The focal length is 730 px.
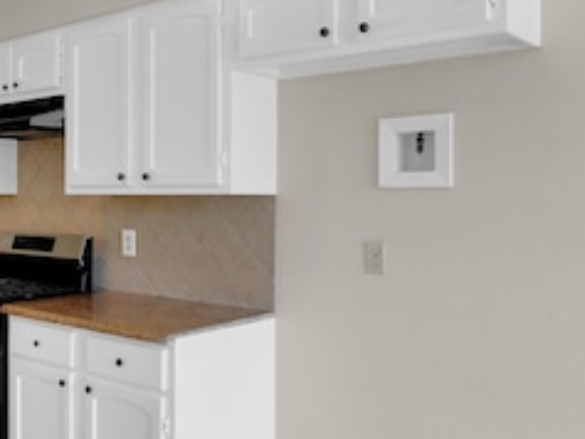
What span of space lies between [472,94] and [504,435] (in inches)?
42.7

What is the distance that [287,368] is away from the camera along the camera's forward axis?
2901 mm

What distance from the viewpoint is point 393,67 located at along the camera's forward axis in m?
2.68

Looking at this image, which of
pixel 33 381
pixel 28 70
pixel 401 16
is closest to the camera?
pixel 401 16

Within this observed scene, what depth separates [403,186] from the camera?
105 inches

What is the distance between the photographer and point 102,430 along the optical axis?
260 cm

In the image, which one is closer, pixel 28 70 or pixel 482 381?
pixel 482 381

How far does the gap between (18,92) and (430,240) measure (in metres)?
2.03

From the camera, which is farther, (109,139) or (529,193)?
(109,139)

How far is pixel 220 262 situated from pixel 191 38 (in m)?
0.93

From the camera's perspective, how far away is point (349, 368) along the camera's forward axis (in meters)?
2.79

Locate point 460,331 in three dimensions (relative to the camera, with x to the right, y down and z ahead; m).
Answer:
(0.51, 0.36, 2.58)

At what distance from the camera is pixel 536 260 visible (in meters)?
2.47

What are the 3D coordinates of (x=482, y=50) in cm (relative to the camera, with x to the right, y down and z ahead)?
(56, -53, 248)

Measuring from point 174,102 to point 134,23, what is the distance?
0.41 metres

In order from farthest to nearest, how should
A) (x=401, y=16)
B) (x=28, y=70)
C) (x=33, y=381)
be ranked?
(x=28, y=70) → (x=33, y=381) → (x=401, y=16)

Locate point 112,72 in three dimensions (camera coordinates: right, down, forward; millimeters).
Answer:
(-768, -627, 2993)

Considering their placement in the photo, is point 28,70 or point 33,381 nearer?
point 33,381

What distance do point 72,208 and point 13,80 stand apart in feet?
2.33

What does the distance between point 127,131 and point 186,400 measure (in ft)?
3.71

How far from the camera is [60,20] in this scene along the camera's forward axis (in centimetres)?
316

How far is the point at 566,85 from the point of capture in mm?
2435

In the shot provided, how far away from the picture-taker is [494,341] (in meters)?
2.53
